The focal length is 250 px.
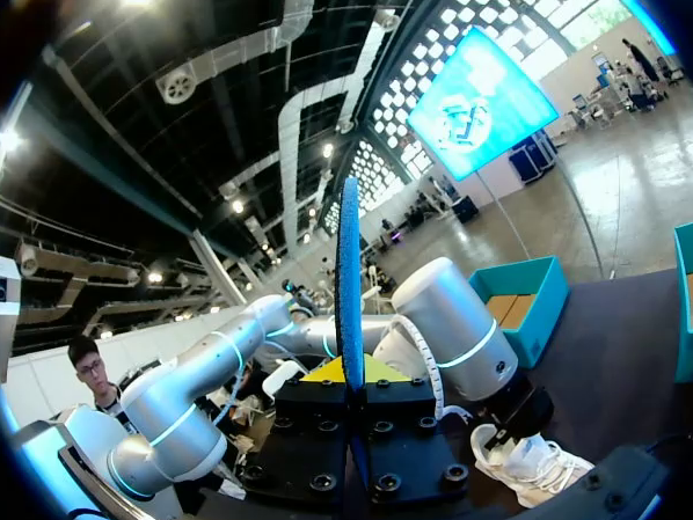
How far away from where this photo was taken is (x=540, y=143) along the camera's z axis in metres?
3.709

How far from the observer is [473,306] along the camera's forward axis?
9.99 inches

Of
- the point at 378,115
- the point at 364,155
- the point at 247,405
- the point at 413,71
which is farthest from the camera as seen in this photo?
the point at 364,155

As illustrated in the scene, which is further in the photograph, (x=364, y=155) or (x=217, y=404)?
(x=364, y=155)

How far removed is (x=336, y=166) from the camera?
7846mm

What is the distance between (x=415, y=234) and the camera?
7.140 metres

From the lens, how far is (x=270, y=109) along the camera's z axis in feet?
16.501

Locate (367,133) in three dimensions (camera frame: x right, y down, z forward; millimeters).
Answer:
(668, -4167, 7271)

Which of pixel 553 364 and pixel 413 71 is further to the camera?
pixel 413 71

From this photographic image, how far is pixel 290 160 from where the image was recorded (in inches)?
256.60

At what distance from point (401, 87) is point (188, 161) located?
594.3 cm

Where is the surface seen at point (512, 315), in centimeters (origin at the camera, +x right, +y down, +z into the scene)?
(54.7, 18.1, 65.6)

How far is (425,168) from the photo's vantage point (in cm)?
668.5

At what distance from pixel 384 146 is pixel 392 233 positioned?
9.362 feet

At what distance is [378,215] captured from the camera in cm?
753.4

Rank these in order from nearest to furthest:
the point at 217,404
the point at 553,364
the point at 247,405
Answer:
the point at 553,364
the point at 217,404
the point at 247,405

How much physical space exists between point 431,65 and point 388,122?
7.973 feet

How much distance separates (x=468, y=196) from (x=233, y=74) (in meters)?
6.078

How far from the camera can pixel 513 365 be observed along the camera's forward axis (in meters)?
0.234

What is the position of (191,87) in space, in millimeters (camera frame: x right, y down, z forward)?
(-2956, -3264, 3029)

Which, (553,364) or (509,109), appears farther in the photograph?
(509,109)

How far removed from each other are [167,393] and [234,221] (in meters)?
8.086

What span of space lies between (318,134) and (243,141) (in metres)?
2.544
